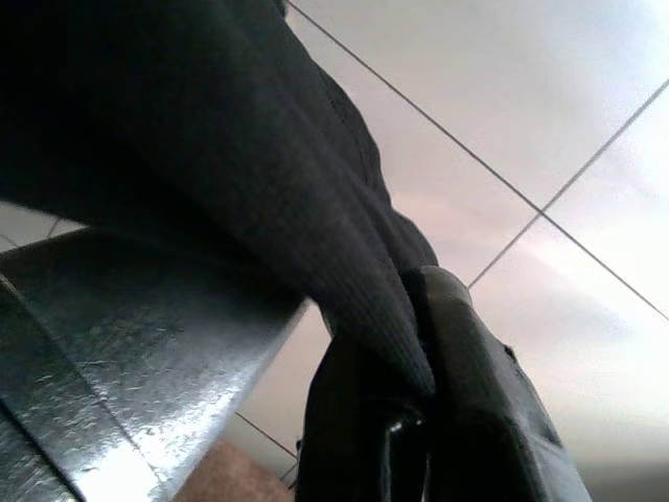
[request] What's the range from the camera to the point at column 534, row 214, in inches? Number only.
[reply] 22.6
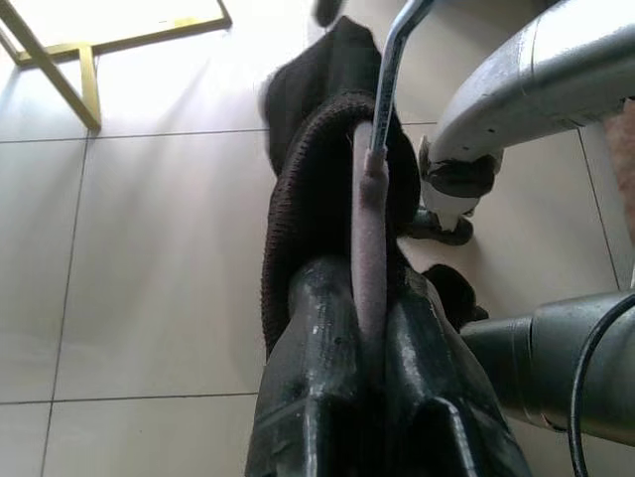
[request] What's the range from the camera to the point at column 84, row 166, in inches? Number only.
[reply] 34.1
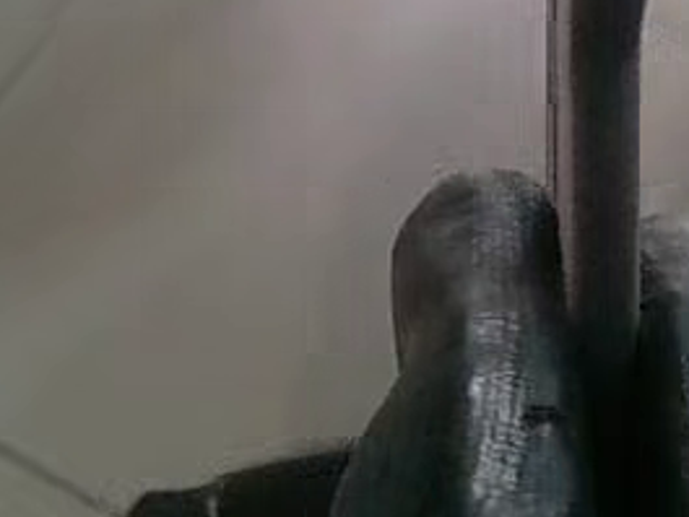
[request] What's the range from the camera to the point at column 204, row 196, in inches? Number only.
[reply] 33.8
